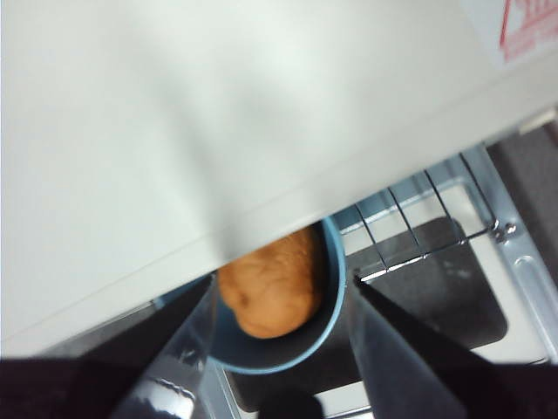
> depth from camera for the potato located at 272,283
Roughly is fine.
Roughly 22cm
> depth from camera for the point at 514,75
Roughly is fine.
Roughly 11cm
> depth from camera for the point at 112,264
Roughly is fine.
Roughly 17cm
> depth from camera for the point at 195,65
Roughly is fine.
Roughly 14cm
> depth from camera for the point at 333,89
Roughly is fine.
Roughly 13cm
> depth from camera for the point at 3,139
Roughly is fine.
Roughly 18cm
